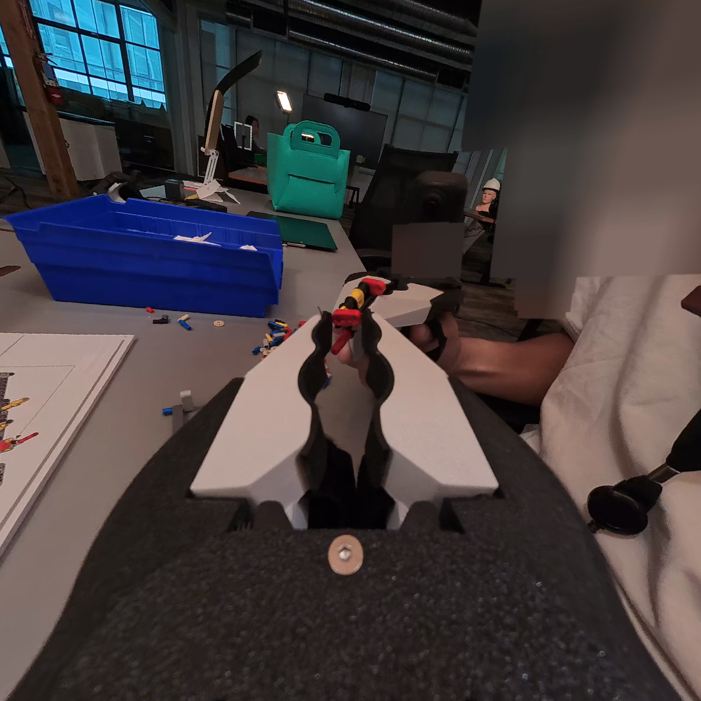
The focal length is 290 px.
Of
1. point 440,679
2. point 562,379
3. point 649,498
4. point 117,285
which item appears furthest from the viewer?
point 117,285

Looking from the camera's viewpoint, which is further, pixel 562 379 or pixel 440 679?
pixel 562 379

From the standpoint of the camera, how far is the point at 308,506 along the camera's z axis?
217mm

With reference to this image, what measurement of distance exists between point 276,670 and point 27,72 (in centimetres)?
485.2

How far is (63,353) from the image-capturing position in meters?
0.30

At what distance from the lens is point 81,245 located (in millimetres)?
344

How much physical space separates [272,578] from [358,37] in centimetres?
699.3

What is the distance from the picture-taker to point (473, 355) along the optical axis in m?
0.37

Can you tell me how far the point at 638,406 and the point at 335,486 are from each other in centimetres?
24.2

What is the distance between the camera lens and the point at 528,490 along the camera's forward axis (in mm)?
64

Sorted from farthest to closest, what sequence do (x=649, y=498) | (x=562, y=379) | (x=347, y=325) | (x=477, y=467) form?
1. (x=562, y=379)
2. (x=649, y=498)
3. (x=347, y=325)
4. (x=477, y=467)

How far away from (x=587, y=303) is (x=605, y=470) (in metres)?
0.18

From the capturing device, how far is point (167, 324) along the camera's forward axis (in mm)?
382

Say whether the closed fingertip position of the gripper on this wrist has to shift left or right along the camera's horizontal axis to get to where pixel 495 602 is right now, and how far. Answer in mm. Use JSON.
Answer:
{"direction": "right", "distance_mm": 22}

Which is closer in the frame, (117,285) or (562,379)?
(562,379)

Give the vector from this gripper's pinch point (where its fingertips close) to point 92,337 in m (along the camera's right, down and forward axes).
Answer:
(-0.288, 0.000, 0.175)

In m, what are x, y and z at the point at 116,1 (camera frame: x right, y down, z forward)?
(-3.655, -5.452, 4.597)

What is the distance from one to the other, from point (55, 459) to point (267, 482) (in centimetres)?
24.4

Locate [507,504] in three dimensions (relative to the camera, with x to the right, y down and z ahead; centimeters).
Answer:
(3.3, 3.2, 6.1)

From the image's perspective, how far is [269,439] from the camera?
7.5cm

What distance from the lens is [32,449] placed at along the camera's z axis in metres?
0.21

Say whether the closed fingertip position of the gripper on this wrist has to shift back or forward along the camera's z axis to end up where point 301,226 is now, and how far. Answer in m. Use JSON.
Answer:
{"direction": "forward", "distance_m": 0.889}

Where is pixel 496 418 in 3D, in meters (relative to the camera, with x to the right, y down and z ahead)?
(0.041, 0.019, 0.082)

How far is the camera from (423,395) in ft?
0.29

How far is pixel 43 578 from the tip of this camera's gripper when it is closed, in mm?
216

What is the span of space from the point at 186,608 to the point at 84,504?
0.722 feet
